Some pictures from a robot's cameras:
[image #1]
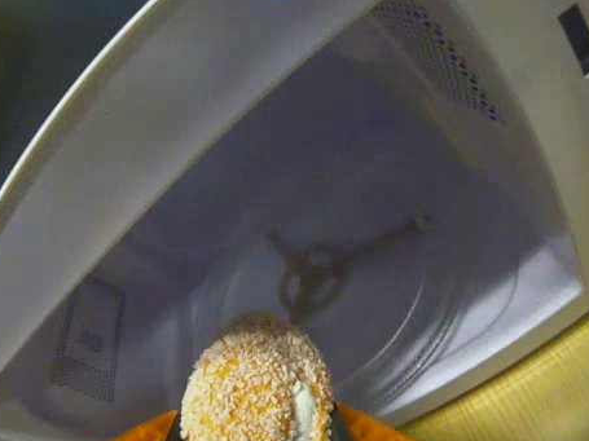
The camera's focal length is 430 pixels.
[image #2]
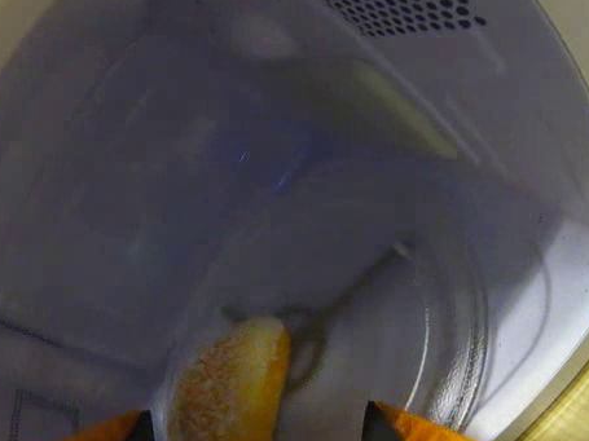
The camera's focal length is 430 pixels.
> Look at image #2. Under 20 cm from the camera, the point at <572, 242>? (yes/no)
Yes
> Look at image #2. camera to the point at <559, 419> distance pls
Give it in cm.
I'd estimate 13.9 cm.
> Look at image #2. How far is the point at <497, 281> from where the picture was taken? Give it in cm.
The depth is 16.5 cm.
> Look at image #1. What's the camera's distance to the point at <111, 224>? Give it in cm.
Close to 9.7 cm.
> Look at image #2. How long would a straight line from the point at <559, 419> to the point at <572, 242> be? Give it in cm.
That's roughly 9.2 cm.
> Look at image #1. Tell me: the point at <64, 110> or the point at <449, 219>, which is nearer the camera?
the point at <64, 110>
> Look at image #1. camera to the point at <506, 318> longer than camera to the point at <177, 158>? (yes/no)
Yes
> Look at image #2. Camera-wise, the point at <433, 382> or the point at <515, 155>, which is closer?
The point at <515, 155> is the nearer one.
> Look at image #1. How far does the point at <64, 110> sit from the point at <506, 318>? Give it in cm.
I'd say 21.3 cm.
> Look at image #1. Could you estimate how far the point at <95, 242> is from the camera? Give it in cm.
Around 9.9 cm.
